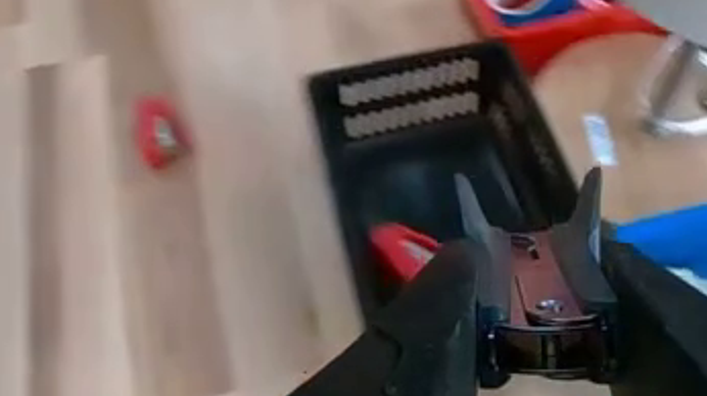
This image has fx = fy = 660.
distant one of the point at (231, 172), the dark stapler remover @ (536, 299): The point at (231, 172)
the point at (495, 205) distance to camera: 355 mm
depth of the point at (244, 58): 431 mm
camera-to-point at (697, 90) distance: 344 mm
